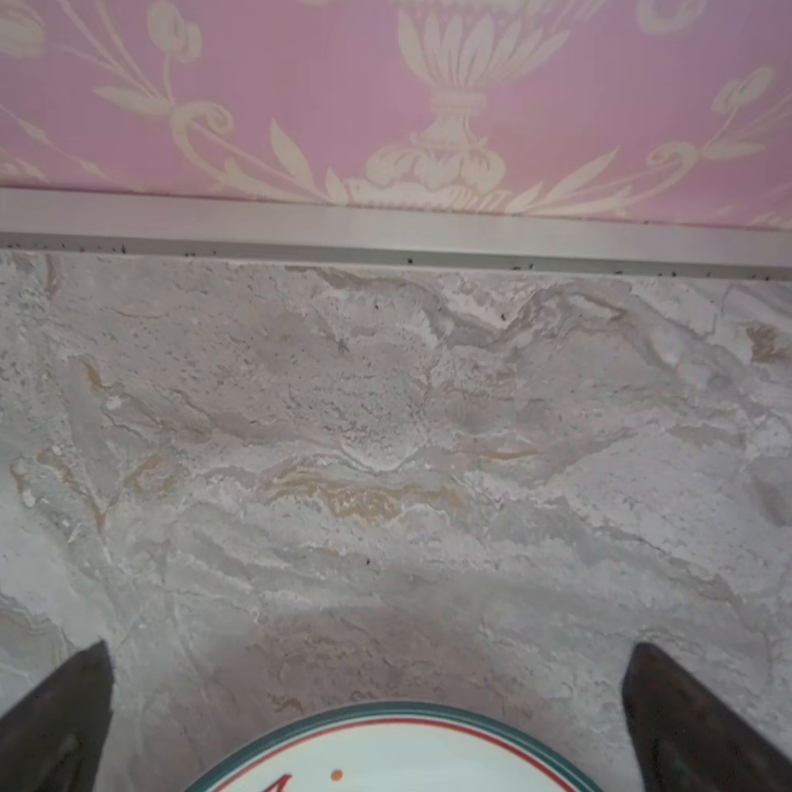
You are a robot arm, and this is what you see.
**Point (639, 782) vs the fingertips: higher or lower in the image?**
lower

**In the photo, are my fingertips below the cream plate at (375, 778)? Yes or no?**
no

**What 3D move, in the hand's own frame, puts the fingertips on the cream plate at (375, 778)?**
right 0.3 cm, down 9.1 cm and forward 3.1 cm

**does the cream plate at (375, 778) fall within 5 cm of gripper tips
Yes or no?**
no

